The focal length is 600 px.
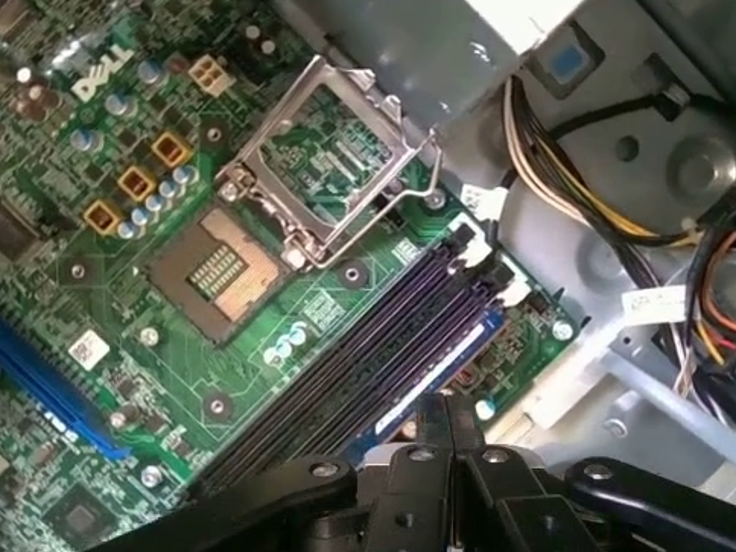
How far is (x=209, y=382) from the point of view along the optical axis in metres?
0.242

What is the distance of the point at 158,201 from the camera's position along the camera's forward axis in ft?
0.739

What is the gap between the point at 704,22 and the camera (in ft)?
0.686

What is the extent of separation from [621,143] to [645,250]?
0.044 meters

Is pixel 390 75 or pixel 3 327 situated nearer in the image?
pixel 390 75

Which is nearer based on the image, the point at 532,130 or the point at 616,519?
the point at 616,519

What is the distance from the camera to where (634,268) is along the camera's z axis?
0.228m

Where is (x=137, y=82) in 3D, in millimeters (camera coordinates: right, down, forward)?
(-87, -73, 228)

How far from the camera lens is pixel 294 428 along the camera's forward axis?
237 millimetres

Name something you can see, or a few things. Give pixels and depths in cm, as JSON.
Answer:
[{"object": "uncovered socket contacts", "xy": [227, 266], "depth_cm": 23.6}]

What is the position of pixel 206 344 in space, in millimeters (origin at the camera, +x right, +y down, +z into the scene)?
(-63, 27, 240)

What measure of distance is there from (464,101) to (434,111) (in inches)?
1.55

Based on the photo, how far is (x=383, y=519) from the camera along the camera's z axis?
0.306ft

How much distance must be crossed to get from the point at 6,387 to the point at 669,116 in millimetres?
285

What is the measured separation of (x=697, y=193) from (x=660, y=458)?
113mm

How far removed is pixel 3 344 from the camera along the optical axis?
0.231 m

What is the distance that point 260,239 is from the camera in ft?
0.767
